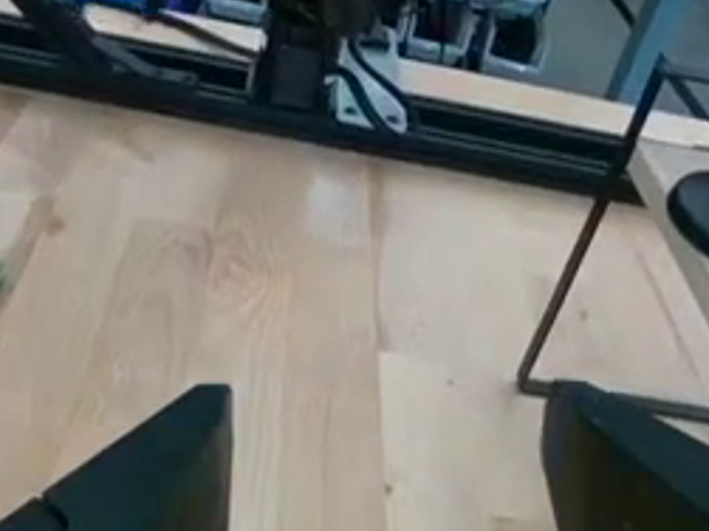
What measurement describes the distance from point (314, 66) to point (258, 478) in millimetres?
330

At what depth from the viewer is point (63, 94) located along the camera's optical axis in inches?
24.84

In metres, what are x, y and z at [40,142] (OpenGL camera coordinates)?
(-0.201, 0.078, -0.573)

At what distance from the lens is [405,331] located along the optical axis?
19.68 inches

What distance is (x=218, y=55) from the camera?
2.262 ft

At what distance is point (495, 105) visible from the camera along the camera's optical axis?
77.1 cm

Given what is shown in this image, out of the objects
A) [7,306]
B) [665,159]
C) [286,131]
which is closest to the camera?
[665,159]

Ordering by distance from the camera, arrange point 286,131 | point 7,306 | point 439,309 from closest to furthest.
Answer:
point 7,306 < point 439,309 < point 286,131

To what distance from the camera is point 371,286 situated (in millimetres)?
528

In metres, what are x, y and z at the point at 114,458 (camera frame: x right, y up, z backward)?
(-0.022, -0.017, -0.081)

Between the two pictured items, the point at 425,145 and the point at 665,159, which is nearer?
the point at 665,159

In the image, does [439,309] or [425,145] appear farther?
[425,145]

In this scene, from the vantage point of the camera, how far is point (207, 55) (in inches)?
27.03

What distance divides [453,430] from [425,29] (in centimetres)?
203.2

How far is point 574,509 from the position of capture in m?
0.10

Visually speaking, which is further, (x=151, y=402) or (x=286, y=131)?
(x=286, y=131)

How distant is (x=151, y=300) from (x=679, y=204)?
26.3 centimetres

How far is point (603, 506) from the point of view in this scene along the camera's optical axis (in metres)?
0.09

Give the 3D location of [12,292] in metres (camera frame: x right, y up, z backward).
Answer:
(-0.173, -0.014, -0.452)

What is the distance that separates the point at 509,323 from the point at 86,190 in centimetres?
26.2

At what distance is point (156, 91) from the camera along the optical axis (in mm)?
632

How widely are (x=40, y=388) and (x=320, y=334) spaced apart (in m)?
0.15

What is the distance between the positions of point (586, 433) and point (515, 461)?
35.6 centimetres
